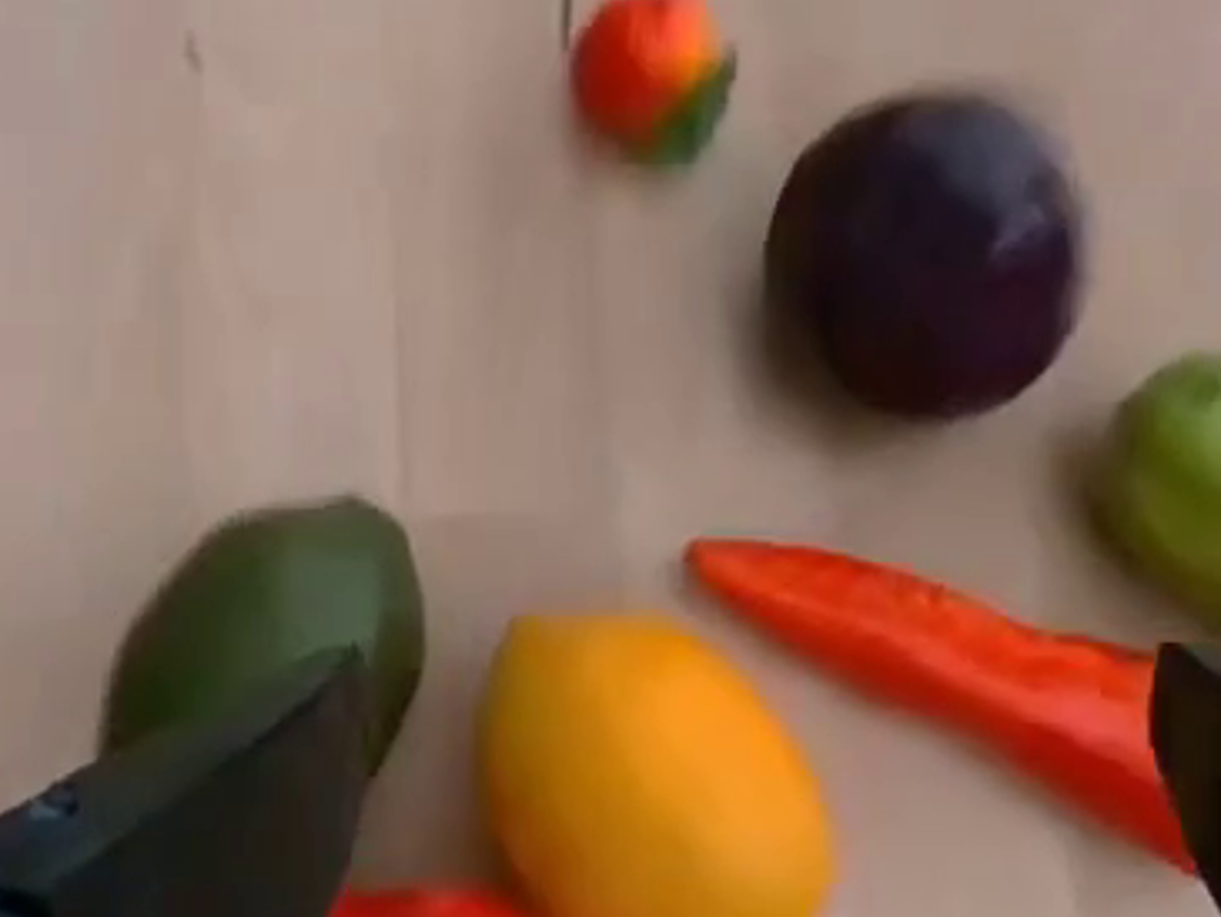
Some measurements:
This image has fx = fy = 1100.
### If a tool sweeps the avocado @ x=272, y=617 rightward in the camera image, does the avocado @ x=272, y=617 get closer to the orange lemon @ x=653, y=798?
yes

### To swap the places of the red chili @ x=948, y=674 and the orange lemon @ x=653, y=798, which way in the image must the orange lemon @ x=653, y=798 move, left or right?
right

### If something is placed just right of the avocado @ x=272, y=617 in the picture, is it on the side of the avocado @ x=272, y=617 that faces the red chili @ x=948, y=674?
yes

